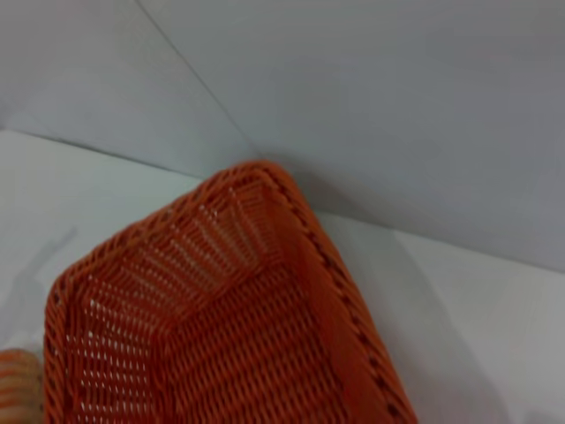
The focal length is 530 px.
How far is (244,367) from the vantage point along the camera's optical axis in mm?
385

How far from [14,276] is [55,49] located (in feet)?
0.92

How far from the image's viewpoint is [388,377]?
266 mm

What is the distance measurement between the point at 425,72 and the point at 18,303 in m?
0.49

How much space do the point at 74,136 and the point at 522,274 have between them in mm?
508

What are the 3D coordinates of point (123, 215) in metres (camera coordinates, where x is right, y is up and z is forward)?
(-0.170, -0.003, 0.552)

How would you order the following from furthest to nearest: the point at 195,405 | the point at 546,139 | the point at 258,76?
the point at 195,405 > the point at 258,76 > the point at 546,139

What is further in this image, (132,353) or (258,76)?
(132,353)

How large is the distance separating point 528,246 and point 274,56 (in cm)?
18.4

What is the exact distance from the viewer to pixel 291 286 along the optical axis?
0.41 meters

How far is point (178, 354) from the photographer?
419mm

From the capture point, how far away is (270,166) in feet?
1.19

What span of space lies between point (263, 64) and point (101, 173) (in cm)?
38.6

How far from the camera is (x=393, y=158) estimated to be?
0.998 feet

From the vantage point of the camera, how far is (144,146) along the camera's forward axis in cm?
52.3

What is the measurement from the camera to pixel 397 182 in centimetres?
32.6

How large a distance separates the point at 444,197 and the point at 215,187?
0.500ft

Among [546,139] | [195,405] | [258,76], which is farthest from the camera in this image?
[195,405]

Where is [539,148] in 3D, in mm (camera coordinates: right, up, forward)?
(109, 28, 234)

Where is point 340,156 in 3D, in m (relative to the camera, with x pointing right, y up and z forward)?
(0.032, 0.035, 0.334)

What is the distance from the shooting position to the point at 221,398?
380mm

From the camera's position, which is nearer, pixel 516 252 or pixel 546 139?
pixel 546 139
